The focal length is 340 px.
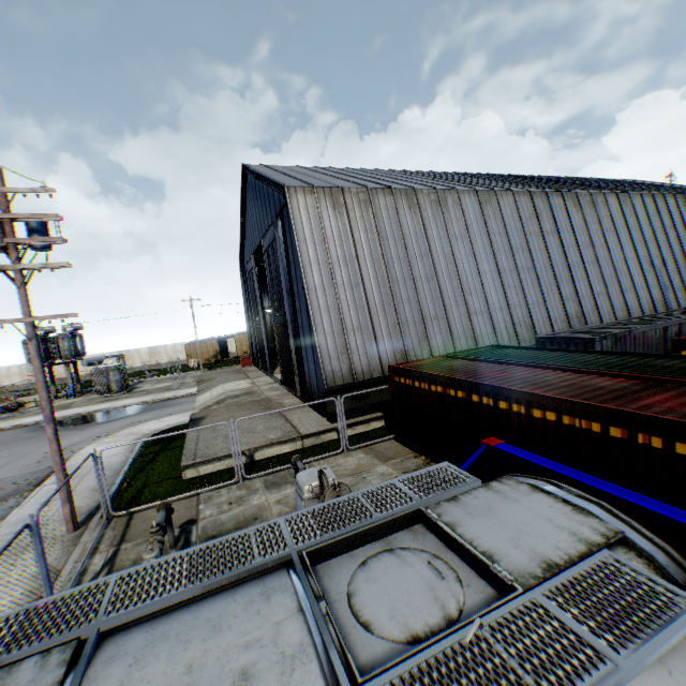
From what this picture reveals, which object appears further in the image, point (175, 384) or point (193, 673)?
point (175, 384)

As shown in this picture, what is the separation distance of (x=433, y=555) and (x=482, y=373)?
7.67m

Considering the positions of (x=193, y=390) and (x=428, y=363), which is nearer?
(x=428, y=363)

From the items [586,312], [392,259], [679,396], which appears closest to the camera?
[679,396]

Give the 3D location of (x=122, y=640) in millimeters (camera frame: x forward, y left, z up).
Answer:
(2615, 1679, -2268)

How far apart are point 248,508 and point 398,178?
21.1 metres

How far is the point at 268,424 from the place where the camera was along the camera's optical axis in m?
15.8

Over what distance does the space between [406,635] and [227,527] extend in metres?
7.82

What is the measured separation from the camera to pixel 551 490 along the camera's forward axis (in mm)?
3791

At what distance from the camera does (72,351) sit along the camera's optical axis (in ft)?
113

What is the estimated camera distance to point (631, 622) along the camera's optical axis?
7.29 feet

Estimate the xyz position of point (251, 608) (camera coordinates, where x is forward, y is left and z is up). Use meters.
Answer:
(2.72, 0.73, -2.10)

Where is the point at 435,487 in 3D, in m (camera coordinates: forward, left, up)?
(4.12, -1.12, -1.73)

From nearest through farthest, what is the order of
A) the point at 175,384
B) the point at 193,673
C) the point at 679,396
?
the point at 193,673 < the point at 679,396 < the point at 175,384

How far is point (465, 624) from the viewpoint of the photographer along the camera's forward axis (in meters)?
2.37

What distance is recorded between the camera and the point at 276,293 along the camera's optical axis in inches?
884

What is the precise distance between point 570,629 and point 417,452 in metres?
10.0

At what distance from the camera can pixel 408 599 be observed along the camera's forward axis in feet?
9.09

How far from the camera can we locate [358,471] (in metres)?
11.2

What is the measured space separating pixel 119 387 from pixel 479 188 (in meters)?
34.7

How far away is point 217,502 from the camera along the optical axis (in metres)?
10.4

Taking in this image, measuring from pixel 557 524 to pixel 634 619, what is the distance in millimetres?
994
